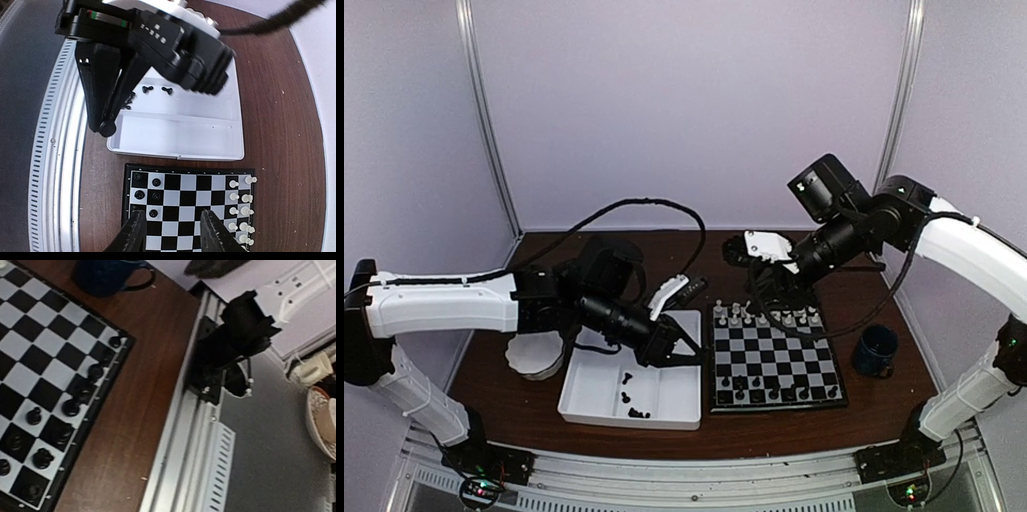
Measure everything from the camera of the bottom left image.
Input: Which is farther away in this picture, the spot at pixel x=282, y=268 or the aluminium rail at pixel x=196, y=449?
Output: the spot at pixel x=282, y=268
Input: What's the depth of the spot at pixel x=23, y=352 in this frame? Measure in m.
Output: 0.291 m
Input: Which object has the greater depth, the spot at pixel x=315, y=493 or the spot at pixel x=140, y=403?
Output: the spot at pixel x=315, y=493
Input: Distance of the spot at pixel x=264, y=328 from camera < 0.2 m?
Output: no
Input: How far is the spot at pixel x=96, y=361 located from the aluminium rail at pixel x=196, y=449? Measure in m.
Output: 0.185 m
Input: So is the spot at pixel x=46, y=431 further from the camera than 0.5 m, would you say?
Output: no
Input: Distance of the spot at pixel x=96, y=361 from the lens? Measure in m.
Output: 0.347 m
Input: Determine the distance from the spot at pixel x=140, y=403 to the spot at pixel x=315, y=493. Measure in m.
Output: 0.455 m
